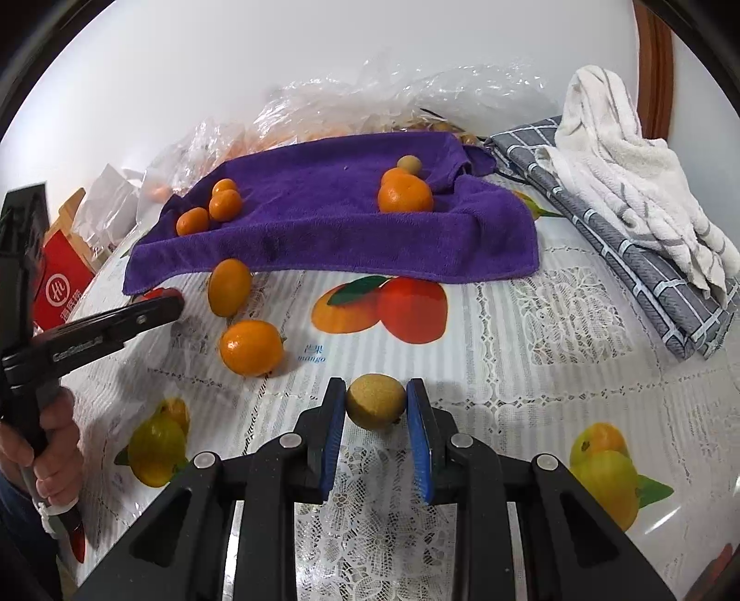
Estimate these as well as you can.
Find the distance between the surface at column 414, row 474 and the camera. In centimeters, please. 11.0 cm
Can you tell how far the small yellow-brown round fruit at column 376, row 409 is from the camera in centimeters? 10.8 cm
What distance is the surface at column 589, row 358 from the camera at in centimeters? 12.8 cm
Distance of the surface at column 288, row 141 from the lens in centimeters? 34.9 cm
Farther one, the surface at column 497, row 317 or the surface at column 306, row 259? the surface at column 306, row 259
